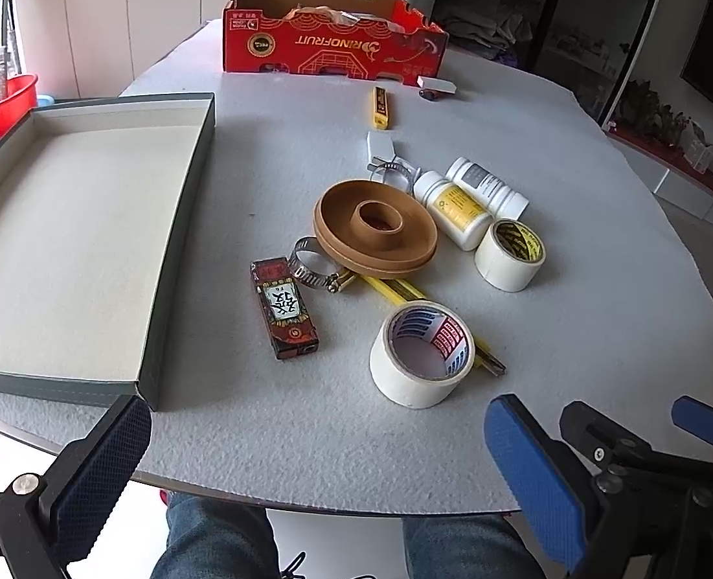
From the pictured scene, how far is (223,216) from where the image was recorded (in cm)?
27.1

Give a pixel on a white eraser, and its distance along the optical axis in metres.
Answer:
(437, 83), 0.480 metres

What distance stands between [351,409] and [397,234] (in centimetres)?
11.4

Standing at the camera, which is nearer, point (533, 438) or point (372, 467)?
point (533, 438)

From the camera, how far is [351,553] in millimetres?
611

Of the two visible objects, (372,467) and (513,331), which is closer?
(372,467)

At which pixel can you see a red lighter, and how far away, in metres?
(285, 306), 0.222 metres

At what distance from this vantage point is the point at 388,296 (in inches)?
9.83

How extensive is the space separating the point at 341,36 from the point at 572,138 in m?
0.377

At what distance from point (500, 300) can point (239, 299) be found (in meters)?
0.179

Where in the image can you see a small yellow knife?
[382,106]

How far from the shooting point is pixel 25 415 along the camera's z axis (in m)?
0.147

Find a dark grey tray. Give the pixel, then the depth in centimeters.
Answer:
(175, 244), 21.8 centimeters

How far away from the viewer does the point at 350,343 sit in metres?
0.228

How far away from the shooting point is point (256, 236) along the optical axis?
26.6cm

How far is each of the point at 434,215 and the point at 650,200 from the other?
436 mm

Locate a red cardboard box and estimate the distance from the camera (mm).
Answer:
(333, 40), 431 mm

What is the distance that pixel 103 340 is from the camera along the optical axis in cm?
18.8

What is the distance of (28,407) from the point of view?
15.1 centimetres

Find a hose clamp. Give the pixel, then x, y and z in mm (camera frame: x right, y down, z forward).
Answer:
(314,263), at (-25, -15, 240)

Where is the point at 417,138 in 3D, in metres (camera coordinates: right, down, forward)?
(0.067, -0.160, 0.400)

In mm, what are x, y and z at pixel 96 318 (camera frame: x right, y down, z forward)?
(-149, 18, 194)
